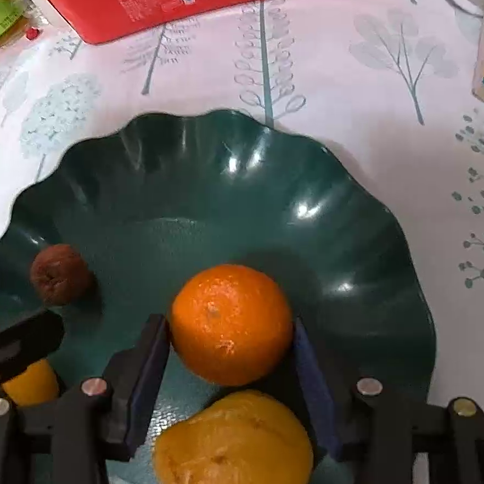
**Question:** i wonder if the large glossy orange mandarin @ (230, 314) is wider than 0.78in
**Answer:** Yep

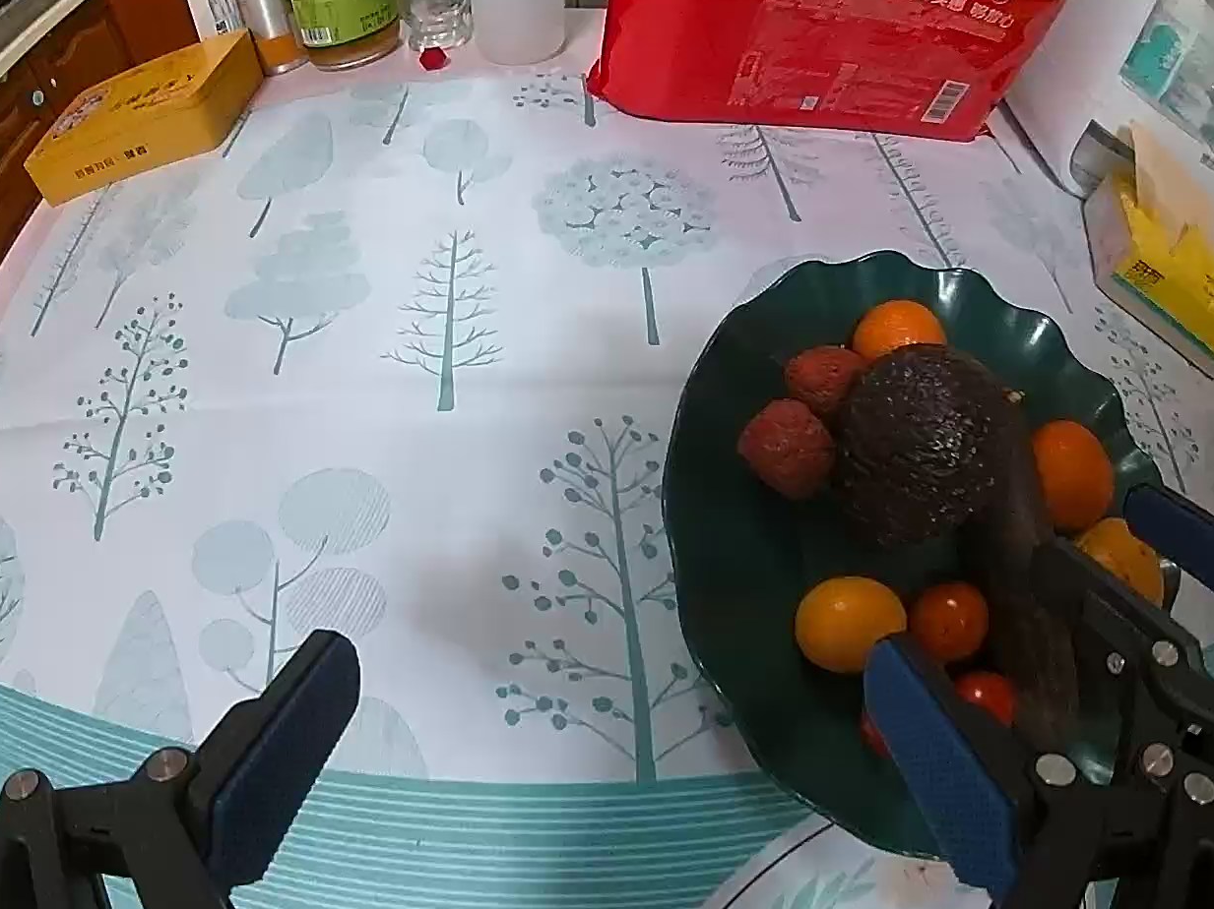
**Question:** i wonder if the reddish fruit @ (786, 445) is wider than 3in
**Answer:** Nope

